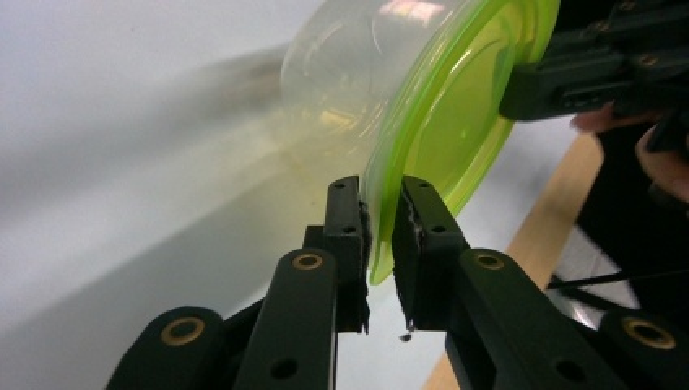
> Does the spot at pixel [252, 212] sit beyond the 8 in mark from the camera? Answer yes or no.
no
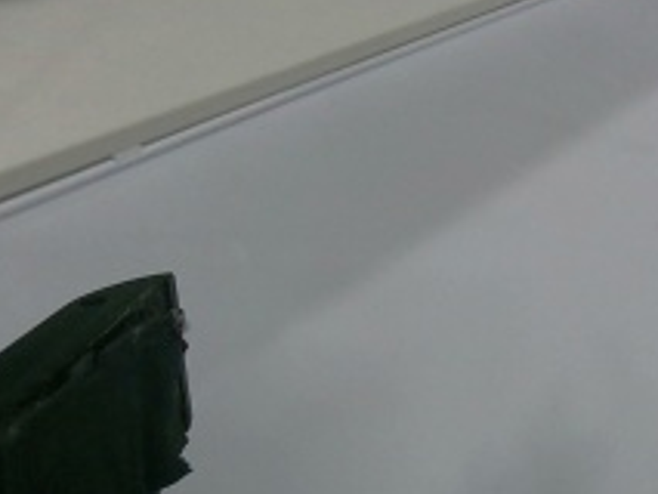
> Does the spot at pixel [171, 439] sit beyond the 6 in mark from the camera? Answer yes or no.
no
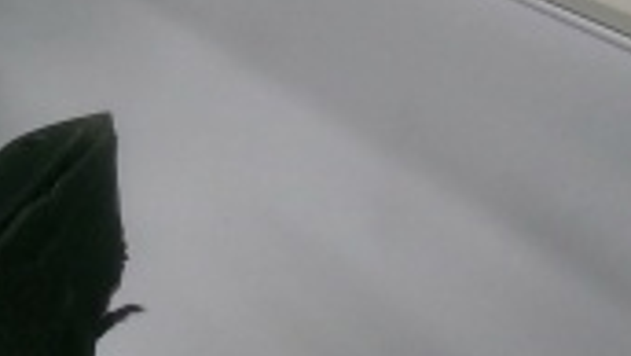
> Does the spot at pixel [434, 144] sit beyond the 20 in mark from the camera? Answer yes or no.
no
